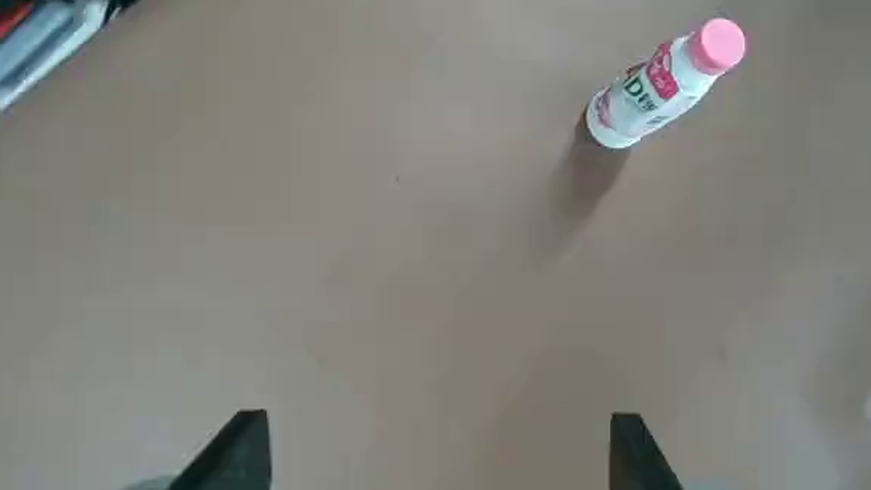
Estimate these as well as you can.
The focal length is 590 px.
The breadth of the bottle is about 0.058 metres.
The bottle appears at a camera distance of 0.524 metres.
